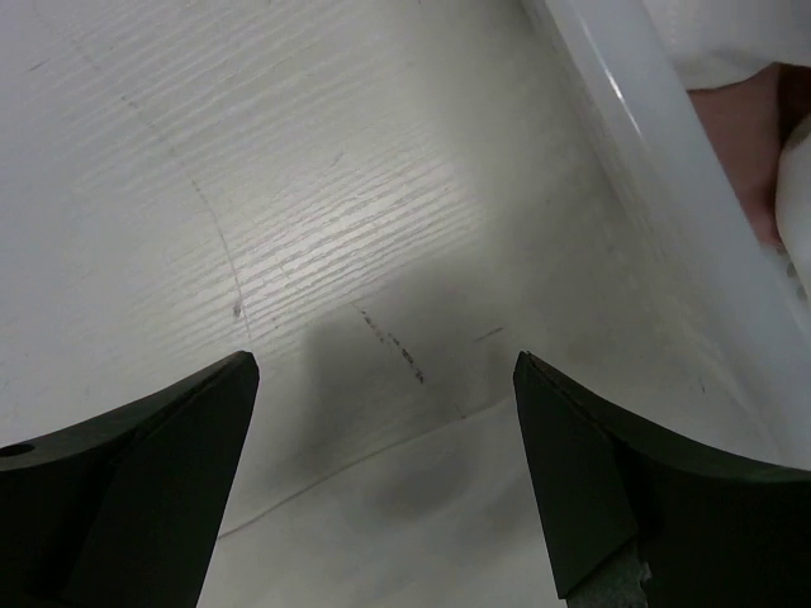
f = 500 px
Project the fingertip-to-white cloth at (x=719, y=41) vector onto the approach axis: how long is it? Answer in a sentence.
The gripper's remaining advance to be level with the white cloth at (x=719, y=41) is 6.0 cm.
